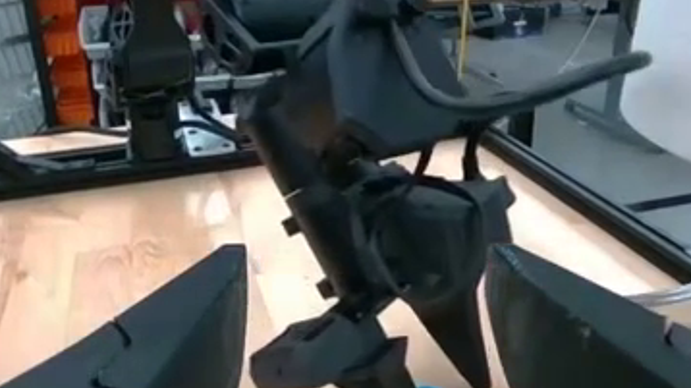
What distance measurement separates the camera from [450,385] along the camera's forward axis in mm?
390

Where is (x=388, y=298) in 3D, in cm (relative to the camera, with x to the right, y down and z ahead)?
(2.2, 5.4, 32.9)

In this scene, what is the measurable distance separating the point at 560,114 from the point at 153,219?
3110 mm

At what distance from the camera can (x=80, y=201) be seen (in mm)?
609

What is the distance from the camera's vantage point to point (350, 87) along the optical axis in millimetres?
257

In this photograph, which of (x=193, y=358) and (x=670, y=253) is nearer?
(x=193, y=358)

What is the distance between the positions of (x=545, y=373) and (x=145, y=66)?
1.862ft

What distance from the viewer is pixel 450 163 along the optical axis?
0.69 meters

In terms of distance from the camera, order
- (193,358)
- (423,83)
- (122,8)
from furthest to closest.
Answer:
(122,8)
(423,83)
(193,358)

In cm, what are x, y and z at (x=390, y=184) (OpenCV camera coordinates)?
(2.3, -0.5, 32.4)

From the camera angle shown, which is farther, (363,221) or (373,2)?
(363,221)

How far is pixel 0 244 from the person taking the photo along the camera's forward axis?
0.53m

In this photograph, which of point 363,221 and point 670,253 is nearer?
point 363,221

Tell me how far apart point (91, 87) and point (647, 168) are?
7.728 ft

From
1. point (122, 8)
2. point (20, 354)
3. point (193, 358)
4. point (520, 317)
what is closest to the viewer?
point (193, 358)

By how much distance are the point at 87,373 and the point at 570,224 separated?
21.78 inches

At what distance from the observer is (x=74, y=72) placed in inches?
96.43

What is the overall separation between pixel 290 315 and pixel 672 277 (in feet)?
0.95

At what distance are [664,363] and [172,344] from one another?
5.2 centimetres

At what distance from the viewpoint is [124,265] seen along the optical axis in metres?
0.51

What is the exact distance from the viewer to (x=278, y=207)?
1.959ft

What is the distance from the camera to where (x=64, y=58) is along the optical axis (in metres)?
2.42

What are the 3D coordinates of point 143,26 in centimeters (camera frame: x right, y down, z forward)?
(-18.8, -15.6, 56.2)
